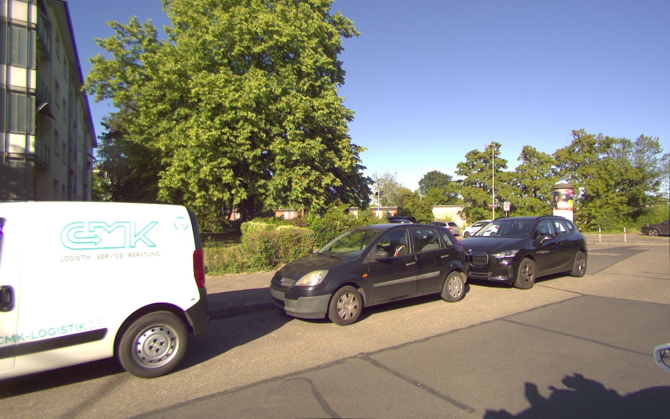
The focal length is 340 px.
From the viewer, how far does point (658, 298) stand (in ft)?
19.6

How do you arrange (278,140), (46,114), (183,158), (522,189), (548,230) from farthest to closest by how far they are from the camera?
(522,189) → (46,114) → (278,140) → (183,158) → (548,230)

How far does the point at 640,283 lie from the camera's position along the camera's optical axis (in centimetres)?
720

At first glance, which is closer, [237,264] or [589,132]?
[237,264]

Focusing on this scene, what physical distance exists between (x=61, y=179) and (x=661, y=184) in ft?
173

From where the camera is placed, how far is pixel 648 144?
36244mm

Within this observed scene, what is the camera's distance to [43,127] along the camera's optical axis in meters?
17.3

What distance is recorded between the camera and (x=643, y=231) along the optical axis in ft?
88.0

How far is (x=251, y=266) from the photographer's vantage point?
29.7 ft

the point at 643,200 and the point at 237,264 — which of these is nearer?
the point at 237,264

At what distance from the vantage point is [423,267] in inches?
237

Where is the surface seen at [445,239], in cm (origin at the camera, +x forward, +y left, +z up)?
(649, -204, -49)

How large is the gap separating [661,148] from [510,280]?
42.0 meters

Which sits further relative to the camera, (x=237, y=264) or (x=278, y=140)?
(x=278, y=140)

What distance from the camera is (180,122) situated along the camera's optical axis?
1365 centimetres

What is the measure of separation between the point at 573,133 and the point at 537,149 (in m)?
3.36

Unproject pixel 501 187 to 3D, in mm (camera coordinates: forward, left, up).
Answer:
(34278, -16350, 2331)

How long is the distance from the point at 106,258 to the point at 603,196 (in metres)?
41.6

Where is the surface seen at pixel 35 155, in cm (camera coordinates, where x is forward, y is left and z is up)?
(1711, 1505, 270)

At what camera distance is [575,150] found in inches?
1353

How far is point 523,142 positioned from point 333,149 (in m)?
26.5

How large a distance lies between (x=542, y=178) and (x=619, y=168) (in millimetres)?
7800

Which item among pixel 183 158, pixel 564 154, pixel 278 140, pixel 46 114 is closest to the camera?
pixel 183 158
